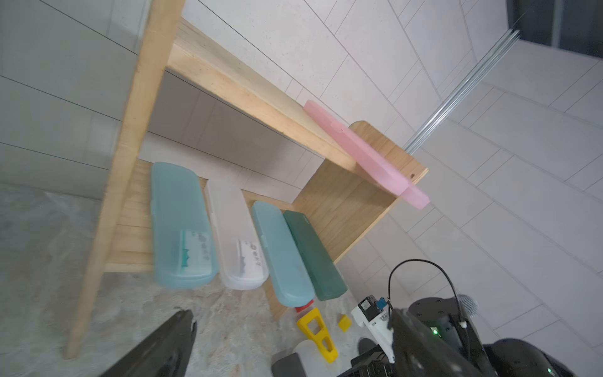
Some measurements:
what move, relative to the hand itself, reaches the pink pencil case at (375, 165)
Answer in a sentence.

9.8 cm right, 0.8 cm up and 17.5 cm forward to get there.

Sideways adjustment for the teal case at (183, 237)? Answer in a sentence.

I'd say 14.3 cm left.

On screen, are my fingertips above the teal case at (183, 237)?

No.

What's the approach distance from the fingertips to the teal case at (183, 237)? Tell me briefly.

Around 16.1 cm to go.

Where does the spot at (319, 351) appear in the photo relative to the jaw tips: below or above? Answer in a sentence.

In the photo, the spot at (319, 351) is below the jaw tips.

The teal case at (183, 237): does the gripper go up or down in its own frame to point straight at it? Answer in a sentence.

To aim directly at the teal case at (183, 237), the end effector must shift, in its own frame, down.

